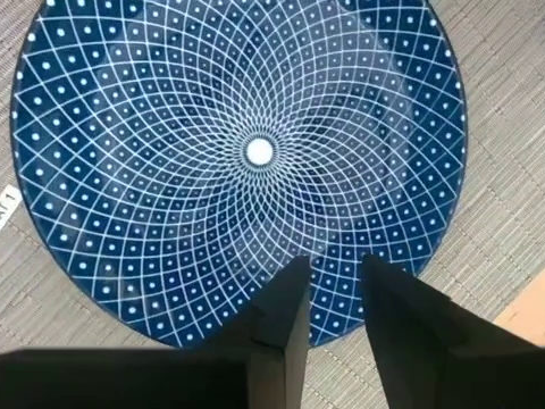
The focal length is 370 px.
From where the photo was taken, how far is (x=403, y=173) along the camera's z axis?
0.197 meters

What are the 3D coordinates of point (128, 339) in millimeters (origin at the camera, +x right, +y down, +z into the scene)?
(-78, 74, 207)

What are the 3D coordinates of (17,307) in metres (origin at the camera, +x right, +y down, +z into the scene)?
(-0.131, 0.053, 0.198)

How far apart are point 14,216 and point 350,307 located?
0.588ft

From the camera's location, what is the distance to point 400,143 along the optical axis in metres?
0.195

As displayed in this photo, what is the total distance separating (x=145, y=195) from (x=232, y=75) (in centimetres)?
7.4

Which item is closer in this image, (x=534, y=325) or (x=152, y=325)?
(x=152, y=325)

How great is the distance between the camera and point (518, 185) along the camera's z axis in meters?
0.221

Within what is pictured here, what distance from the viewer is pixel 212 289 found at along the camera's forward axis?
19.6 centimetres

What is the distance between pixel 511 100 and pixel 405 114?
7.8 cm

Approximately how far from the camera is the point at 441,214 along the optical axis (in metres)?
0.196

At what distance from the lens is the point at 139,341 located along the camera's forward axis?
207mm

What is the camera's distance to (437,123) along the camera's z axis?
190 millimetres

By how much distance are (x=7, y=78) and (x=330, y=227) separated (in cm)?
17.5

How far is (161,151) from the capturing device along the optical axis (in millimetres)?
186

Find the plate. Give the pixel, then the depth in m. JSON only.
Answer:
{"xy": [241, 148], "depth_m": 0.190}

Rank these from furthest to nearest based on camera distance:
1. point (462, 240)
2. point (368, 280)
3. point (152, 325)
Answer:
point (462, 240) > point (152, 325) > point (368, 280)

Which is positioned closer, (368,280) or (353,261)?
(368,280)
